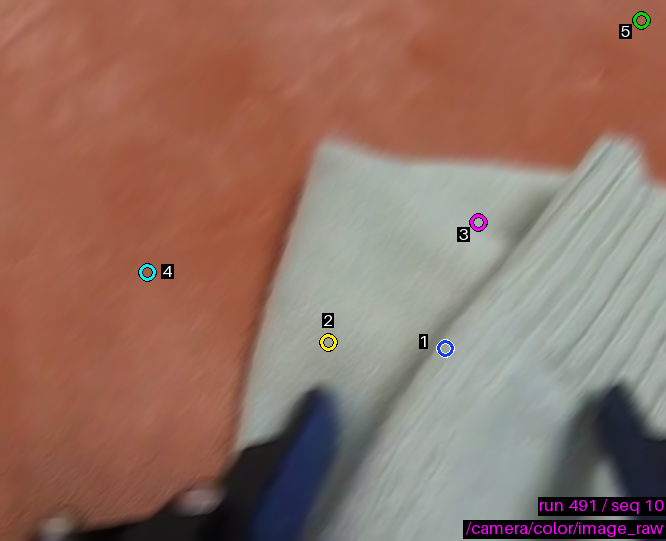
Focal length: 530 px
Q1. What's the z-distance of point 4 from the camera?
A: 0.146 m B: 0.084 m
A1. A

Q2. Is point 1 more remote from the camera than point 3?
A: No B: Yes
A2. A

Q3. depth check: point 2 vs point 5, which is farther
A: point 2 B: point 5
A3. B

